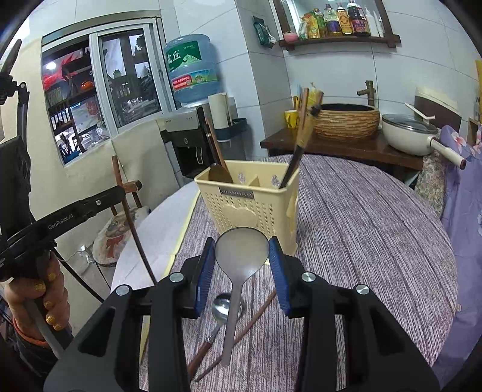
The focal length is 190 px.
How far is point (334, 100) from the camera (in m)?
0.934
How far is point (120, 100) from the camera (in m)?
0.801
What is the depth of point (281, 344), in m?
0.175
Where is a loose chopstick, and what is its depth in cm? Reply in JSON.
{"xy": [250, 323], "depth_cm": 21.0}
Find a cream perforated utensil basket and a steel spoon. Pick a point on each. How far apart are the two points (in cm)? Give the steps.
Cream perforated utensil basket: at (249, 205), depth ≈ 23.6 cm
Steel spoon: at (221, 307), depth ≈ 22.2 cm
Offset in the image plane ≈ 14.7 cm
Depth offset = 23.6 − 22.2 = 1.4 cm
Total distance = √(offset in the image plane² + depth offset²) = √(14.7² + 1.4²) = 14.8 cm
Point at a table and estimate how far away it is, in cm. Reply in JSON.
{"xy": [376, 229], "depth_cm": 29.0}
